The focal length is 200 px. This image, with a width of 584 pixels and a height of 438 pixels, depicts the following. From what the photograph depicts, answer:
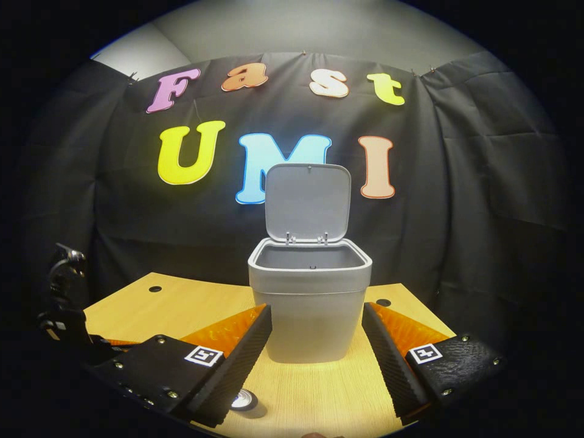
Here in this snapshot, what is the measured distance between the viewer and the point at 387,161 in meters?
0.69

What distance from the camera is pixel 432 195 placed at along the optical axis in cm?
69.3

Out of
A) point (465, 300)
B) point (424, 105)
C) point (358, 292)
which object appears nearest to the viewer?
point (358, 292)

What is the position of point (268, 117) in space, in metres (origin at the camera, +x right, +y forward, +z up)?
(-0.102, 0.649, 0.440)

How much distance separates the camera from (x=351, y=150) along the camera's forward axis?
67.7cm

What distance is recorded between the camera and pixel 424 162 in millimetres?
679

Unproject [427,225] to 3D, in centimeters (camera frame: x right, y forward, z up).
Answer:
(59.9, 70.6, -2.9)

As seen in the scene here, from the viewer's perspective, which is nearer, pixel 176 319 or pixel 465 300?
pixel 176 319

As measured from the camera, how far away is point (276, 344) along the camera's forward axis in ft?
0.93

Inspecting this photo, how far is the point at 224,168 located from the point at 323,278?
58.6 centimetres

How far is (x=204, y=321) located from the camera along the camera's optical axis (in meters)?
0.43

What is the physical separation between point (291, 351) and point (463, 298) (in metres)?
0.79

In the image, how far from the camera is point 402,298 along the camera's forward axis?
21.75 inches

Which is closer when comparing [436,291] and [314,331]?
[314,331]

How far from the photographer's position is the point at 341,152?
0.68 meters

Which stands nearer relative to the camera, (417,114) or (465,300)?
(465,300)

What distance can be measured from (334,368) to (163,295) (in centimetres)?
58.9

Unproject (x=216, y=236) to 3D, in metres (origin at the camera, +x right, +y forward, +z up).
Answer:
(-0.285, 0.684, -0.071)

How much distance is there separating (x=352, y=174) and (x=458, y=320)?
2.971ft

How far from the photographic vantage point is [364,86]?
64.7 cm

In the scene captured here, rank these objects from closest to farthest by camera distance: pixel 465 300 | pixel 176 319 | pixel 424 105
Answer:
pixel 176 319 → pixel 465 300 → pixel 424 105

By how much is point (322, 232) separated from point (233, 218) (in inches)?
14.68

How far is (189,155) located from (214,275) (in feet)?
1.77
